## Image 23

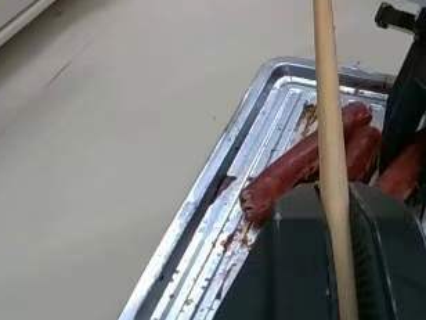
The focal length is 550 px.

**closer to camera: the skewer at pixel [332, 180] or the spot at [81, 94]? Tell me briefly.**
Should be the skewer at pixel [332, 180].

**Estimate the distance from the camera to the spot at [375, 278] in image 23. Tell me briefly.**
6.7 centimetres.

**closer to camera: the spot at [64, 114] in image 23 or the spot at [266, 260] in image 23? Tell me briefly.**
It's the spot at [266, 260] in image 23.

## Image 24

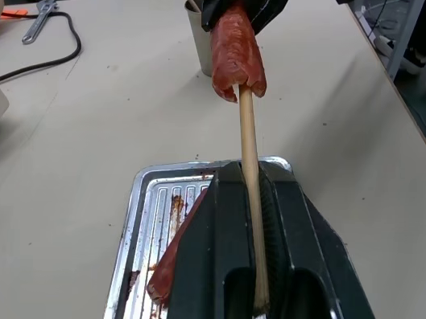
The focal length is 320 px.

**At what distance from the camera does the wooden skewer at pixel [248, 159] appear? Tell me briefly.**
8.9 centimetres or so.

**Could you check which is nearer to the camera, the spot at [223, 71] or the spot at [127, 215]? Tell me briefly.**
The nearer one is the spot at [223, 71].

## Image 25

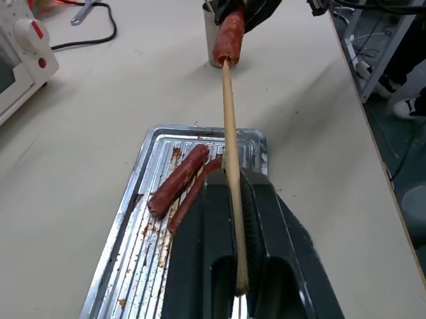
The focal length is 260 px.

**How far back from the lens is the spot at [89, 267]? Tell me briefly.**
I'd estimate 21.0 centimetres.

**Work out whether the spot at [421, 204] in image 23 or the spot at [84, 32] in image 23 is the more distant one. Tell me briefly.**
My answer is the spot at [84, 32] in image 23.

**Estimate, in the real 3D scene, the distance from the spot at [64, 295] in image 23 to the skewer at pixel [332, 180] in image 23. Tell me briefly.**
About 20.7 centimetres, straight-line.

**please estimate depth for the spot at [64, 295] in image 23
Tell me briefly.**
About 26.4 centimetres from the camera.

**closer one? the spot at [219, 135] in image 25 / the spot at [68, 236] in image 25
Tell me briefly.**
The spot at [68, 236] in image 25, it seems.

